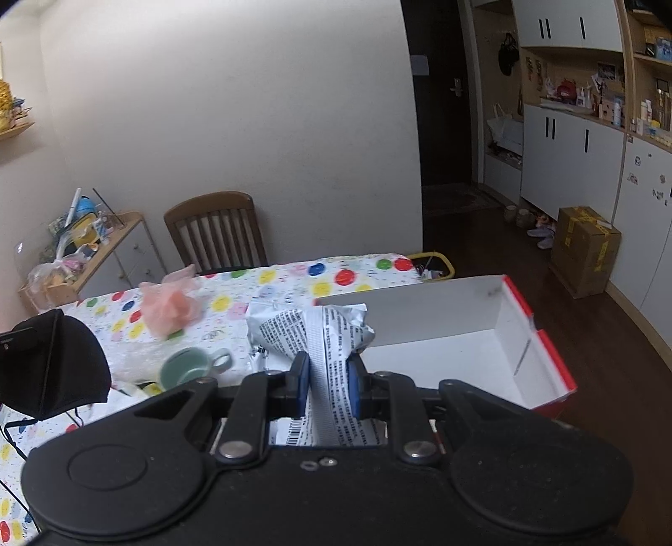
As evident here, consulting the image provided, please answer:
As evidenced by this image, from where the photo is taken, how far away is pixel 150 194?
1.198m

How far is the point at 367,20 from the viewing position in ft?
2.865

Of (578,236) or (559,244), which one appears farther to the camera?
(559,244)

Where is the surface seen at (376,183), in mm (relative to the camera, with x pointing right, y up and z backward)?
(201, 440, -1283)

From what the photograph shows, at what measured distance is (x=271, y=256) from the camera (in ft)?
4.716

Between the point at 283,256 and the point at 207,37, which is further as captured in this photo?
the point at 283,256

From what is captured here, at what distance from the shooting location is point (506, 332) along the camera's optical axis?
1.302 feet

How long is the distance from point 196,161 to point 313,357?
4.178 feet

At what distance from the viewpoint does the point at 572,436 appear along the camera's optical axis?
50 millimetres

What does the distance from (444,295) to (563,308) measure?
1.460 metres

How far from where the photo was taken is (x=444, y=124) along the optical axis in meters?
2.519

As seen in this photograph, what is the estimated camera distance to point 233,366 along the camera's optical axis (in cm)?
47.9

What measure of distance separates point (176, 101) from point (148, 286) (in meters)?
0.889

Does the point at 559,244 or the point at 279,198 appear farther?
the point at 559,244

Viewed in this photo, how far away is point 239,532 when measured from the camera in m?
0.035

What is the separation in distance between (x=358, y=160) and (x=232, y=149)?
519 mm

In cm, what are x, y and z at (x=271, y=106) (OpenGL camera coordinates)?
(-22.3, 70.0, -105.8)

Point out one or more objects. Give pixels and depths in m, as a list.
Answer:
- cardboard box [584,248]: 1.233 m
- wooden chair [216,233]: 1.322 m
- green mug [189,368]: 0.433 m
- crinkled silver snack packet [311,328]: 0.152 m
